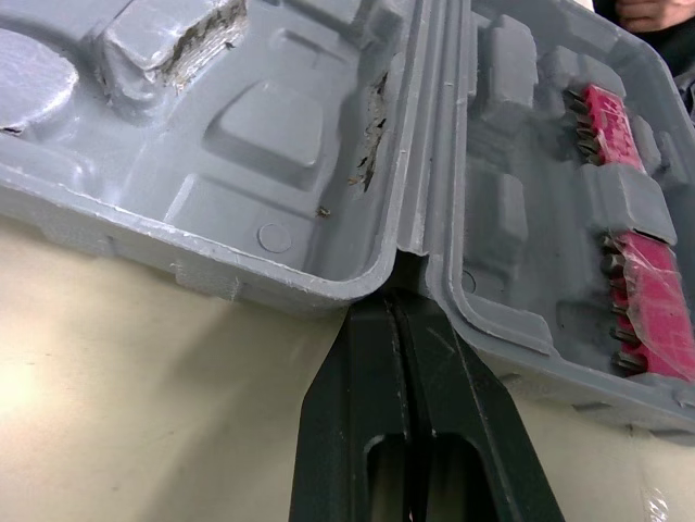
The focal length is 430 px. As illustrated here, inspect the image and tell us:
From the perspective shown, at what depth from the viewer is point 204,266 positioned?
0.251ft

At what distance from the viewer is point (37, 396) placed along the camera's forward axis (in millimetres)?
76

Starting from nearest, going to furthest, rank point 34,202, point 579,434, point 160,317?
point 34,202 < point 160,317 < point 579,434

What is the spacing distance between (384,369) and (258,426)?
0.03 meters

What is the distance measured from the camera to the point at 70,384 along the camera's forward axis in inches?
3.10

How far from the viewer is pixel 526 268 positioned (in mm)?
127

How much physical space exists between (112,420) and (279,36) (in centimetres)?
11.7

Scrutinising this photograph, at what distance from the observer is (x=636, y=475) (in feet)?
0.38

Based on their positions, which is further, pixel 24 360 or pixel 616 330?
pixel 616 330

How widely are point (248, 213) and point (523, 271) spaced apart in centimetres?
8.1

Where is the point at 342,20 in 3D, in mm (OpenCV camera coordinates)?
(-3, -82, 144)

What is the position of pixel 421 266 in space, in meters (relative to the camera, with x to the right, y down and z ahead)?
(0.014, 0.001, 0.087)

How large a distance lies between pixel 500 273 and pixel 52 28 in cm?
12.3

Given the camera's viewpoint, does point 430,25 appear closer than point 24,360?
No

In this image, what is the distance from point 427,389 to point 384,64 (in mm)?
107

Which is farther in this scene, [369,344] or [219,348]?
[219,348]

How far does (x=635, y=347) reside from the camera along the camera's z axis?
0.11m

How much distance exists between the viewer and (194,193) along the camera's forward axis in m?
0.10

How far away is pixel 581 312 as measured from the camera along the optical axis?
0.395ft

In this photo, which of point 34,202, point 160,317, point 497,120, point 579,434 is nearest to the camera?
point 34,202

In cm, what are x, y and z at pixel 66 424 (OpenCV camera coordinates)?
(-5.1, 2.9, 7.6)

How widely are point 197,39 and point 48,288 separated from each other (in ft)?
0.23

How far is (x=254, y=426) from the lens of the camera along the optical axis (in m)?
0.08
